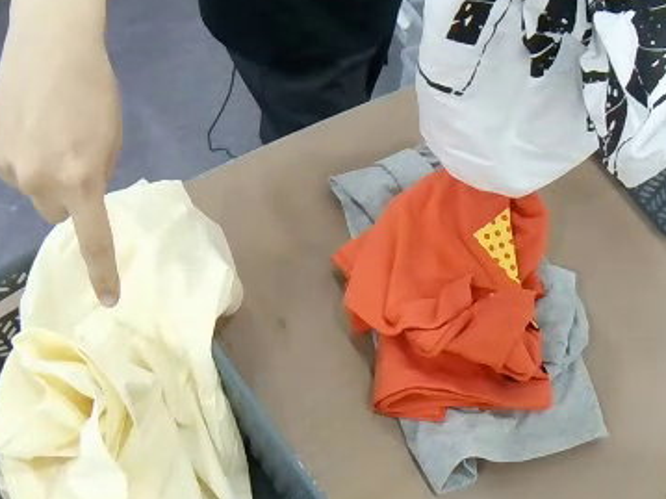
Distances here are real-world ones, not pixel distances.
the point at (331, 253) ↔ the point at (223, 286) distance: 19.0 centimetres
farther from camera (the point at (258, 199) vs the point at (386, 78)): the point at (386, 78)
depth to the point at (308, 0): 82.2 centimetres
